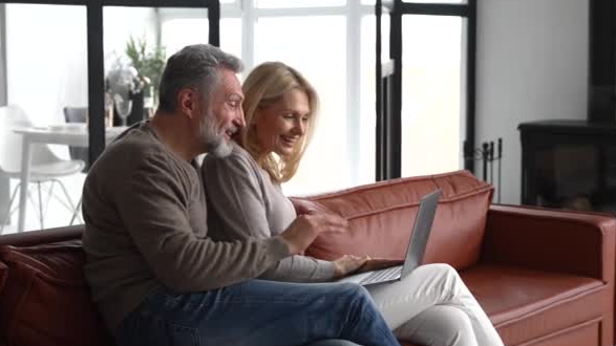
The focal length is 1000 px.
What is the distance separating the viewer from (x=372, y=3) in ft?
23.9

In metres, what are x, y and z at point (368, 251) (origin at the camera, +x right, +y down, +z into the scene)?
(0.20, 0.26, 3.36)

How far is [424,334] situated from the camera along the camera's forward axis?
283 centimetres

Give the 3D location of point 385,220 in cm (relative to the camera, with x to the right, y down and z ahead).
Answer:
(27, 17, 346)

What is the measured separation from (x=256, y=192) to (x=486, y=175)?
4.03 meters

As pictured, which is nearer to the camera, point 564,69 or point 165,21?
point 165,21

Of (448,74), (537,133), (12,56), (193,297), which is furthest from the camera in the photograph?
(448,74)

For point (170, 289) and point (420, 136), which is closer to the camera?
point (170, 289)

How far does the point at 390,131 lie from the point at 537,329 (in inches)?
112

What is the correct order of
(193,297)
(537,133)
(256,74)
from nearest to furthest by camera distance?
(193,297) < (256,74) < (537,133)

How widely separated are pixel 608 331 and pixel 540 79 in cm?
290

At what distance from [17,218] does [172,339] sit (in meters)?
2.38

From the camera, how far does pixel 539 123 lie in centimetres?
568

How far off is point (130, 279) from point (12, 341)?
317 millimetres

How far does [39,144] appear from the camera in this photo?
14.7 feet

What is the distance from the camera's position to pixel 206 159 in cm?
263

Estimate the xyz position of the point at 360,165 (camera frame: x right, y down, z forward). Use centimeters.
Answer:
(40, -6, 759)

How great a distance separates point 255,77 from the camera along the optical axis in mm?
2797

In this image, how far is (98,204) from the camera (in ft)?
7.65

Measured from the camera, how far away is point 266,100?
2787mm

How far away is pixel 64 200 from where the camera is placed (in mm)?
4602

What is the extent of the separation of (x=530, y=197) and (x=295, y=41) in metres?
2.55
